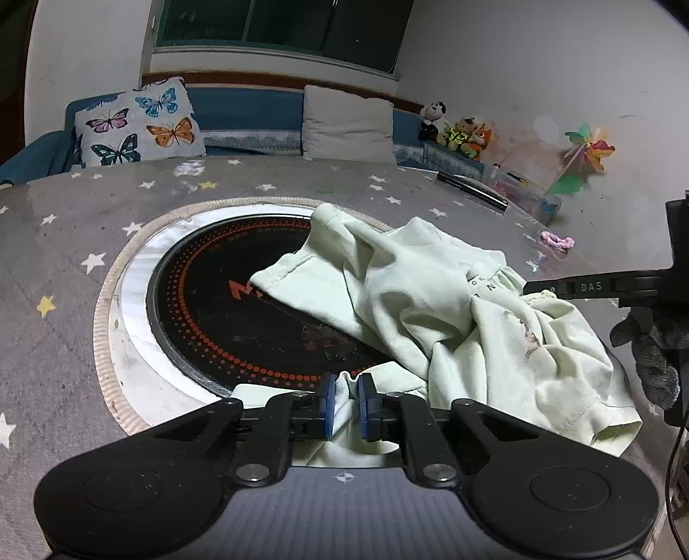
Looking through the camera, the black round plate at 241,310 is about 214 millimeters away.
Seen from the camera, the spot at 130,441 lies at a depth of 61 millimeters.
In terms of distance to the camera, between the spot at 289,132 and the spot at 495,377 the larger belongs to the spot at 289,132.
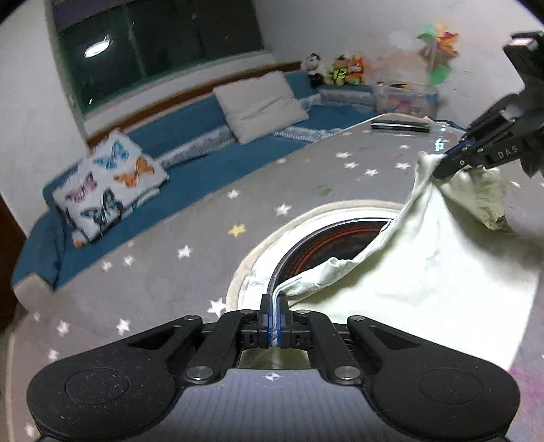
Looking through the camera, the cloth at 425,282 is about 186 millimeters away.
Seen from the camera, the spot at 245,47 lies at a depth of 2208 millimeters.
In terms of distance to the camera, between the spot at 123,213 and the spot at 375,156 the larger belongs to the spot at 123,213.
